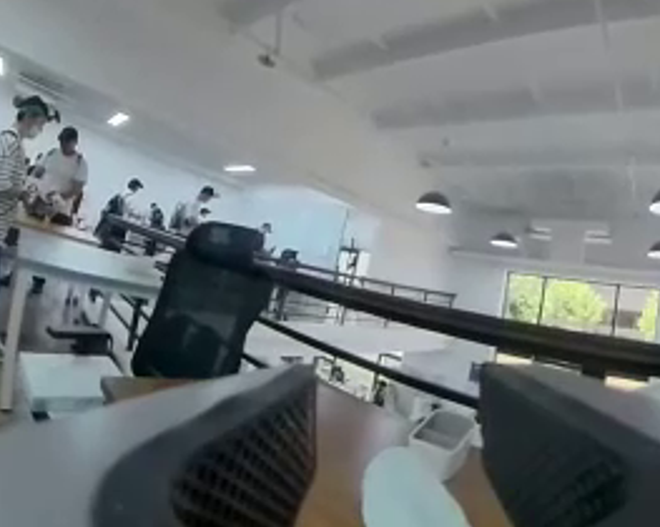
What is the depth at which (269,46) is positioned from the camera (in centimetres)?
390.7

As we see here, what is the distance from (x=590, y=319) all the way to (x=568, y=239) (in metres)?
1.217

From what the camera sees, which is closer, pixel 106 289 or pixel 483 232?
pixel 106 289

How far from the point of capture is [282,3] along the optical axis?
316.4 centimetres

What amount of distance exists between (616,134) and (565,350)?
457.7 centimetres

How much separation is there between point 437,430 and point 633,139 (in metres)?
4.981

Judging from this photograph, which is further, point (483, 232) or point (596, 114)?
point (483, 232)

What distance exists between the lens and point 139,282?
1.881m

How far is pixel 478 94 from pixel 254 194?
3370mm

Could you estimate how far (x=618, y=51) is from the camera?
2.619 m

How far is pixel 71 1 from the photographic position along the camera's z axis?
2786 millimetres

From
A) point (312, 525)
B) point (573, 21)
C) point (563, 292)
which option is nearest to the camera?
point (312, 525)

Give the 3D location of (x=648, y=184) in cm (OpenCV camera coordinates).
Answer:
(454.1, -94.7, 416.5)

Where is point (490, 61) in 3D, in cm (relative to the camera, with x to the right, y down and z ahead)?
(174.0, -219.3, 347.8)

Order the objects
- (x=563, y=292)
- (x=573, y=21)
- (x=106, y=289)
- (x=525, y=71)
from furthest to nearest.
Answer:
(x=563, y=292) → (x=525, y=71) → (x=573, y=21) → (x=106, y=289)

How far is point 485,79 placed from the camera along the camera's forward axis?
12.628ft

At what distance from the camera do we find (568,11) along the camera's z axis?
7.886ft

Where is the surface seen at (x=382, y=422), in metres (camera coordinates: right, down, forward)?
(0.116, 0.382, 0.887)

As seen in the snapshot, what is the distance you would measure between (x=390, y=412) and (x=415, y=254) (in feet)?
15.875

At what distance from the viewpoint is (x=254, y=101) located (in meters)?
4.355

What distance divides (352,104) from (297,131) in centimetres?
107.2

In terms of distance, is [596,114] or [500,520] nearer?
[500,520]

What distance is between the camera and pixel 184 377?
4.543 feet
